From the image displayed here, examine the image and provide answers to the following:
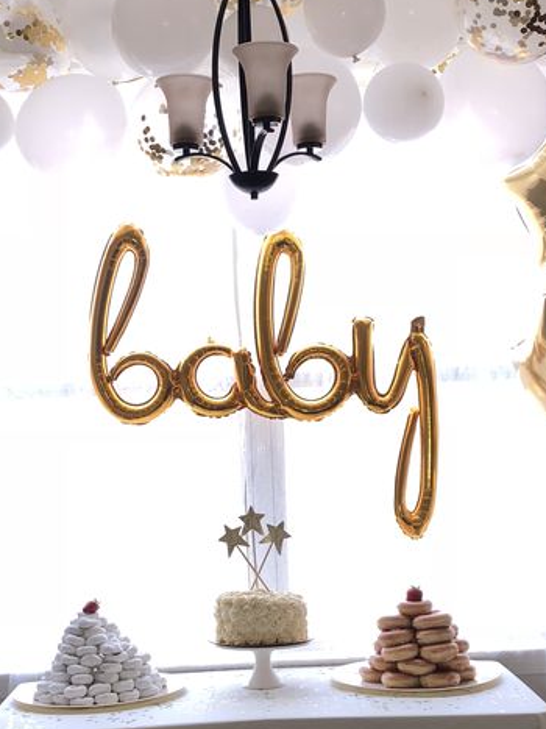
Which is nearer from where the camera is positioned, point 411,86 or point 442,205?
point 411,86

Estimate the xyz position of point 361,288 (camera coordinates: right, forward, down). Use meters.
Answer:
(0.21, 3.29, -0.18)

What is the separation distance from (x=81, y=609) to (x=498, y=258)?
1.28 meters

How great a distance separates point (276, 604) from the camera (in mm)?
2848

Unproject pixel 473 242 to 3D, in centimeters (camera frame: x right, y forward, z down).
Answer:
(48, 330, -29)

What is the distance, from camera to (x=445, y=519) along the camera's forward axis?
129 inches

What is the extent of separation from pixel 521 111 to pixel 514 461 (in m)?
0.92

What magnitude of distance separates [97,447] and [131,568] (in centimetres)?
30

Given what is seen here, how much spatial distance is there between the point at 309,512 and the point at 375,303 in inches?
20.7

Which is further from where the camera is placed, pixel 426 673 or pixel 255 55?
pixel 426 673

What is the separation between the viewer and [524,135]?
9.09 ft

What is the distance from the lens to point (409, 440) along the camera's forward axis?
2967 mm

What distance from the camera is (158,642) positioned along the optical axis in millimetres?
3269

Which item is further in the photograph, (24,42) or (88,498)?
(88,498)

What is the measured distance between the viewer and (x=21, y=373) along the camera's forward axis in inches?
129

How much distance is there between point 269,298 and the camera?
2.95m

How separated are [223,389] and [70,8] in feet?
3.00

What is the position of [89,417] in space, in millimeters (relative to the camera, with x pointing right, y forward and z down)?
(-437, 3284, 127)

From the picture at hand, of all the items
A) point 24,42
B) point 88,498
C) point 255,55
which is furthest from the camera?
point 88,498

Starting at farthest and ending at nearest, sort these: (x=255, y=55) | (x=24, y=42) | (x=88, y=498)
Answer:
(x=88, y=498), (x=24, y=42), (x=255, y=55)

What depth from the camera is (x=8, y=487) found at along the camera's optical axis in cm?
326

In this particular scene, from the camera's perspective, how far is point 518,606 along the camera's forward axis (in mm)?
3271

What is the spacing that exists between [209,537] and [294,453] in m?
0.29
